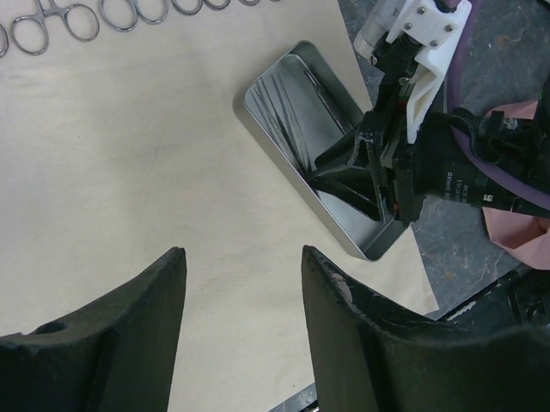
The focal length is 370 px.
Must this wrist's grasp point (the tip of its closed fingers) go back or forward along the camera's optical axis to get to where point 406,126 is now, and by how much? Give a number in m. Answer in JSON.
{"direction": "forward", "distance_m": 0.074}

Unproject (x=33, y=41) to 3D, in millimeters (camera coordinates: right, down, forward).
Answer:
(-179, -122, 260)

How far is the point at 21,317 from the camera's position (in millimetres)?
259

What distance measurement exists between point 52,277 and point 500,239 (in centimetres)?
47.2

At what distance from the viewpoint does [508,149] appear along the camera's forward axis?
0.221 meters

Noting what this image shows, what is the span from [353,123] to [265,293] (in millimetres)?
186

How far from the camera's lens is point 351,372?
79 mm

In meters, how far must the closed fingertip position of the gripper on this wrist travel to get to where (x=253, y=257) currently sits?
0.188

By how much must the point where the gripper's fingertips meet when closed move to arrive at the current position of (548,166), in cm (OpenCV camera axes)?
(14.7, -3.9, 4.2)

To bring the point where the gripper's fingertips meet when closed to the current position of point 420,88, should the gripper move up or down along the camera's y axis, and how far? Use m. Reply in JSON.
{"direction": "up", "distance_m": 0.082}

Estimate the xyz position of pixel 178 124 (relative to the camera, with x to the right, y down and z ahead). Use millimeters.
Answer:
(-81, -68, 305)

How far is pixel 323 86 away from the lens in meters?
0.361

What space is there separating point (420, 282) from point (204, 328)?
23.9 cm

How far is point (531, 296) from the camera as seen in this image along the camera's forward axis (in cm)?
47.5

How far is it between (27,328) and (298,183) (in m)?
0.247

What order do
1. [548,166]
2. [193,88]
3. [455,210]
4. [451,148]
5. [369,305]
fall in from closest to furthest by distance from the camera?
[369,305] → [548,166] → [451,148] → [193,88] → [455,210]

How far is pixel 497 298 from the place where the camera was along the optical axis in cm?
46.5

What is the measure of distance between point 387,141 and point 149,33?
0.682 feet

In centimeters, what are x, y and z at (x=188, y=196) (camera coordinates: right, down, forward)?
(-7.3, -0.8, 30.9)

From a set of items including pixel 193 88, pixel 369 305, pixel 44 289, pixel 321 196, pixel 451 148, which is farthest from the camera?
pixel 321 196

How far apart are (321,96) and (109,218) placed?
22.3cm

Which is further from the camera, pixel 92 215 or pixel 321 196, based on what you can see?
pixel 321 196

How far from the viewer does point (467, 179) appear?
235 mm

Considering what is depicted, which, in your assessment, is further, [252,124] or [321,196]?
[321,196]

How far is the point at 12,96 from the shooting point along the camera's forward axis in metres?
0.255

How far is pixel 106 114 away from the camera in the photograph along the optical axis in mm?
281
